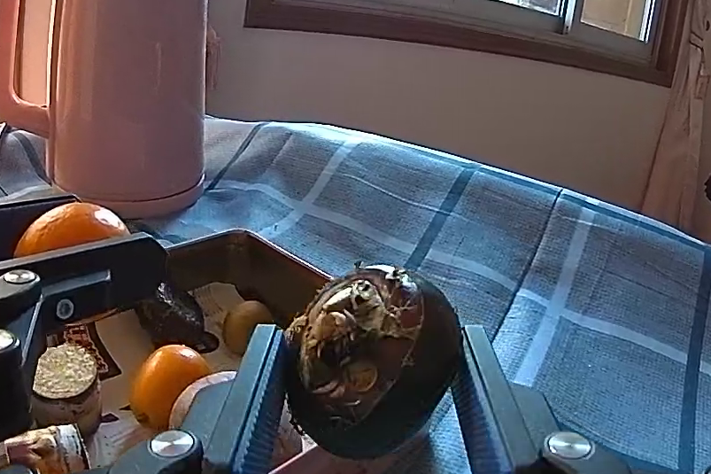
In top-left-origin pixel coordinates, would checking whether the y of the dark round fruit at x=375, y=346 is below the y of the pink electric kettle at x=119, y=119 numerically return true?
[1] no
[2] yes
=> 1
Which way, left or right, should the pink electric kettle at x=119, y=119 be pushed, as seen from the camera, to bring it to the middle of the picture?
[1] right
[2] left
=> 1
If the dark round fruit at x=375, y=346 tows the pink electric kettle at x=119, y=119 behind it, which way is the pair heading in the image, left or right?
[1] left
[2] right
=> 2
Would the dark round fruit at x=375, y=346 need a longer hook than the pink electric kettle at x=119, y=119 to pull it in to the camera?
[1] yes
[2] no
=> 2
